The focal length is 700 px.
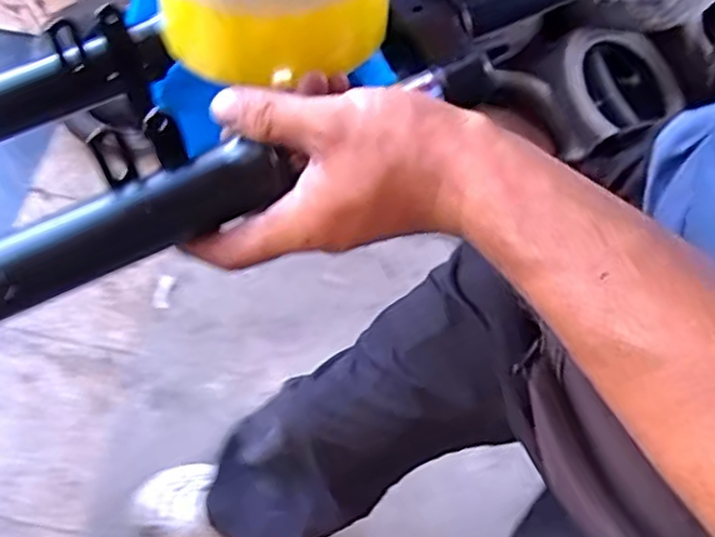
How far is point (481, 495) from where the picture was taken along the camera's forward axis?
1196mm

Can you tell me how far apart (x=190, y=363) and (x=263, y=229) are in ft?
3.248

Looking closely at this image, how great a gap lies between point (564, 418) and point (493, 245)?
0.225 m

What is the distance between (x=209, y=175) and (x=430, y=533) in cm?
98.1

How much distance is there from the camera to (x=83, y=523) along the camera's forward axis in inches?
43.19

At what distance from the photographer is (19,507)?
42.77 inches

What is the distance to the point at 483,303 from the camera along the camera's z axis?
23.23 inches

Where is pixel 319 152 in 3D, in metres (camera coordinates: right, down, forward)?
(-0.017, -0.051, 0.300)

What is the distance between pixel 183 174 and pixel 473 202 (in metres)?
0.136

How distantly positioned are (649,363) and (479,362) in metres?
0.355

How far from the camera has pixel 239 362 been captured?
1280mm

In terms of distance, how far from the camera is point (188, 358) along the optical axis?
4.128 feet

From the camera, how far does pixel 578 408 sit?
18.60 inches

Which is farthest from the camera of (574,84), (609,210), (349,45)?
(574,84)

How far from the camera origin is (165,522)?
1.084m

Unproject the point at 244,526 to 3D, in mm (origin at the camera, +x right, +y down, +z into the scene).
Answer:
(-167, 370, 1044)

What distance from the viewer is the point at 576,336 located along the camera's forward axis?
271 mm

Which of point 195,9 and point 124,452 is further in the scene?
point 124,452

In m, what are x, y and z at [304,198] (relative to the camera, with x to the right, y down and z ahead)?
(-0.024, -0.031, 0.309)

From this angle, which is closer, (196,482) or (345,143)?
(345,143)

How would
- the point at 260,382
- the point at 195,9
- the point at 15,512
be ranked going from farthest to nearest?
the point at 260,382, the point at 15,512, the point at 195,9

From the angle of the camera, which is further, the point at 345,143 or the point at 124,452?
the point at 124,452

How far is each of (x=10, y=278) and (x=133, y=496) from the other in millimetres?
897
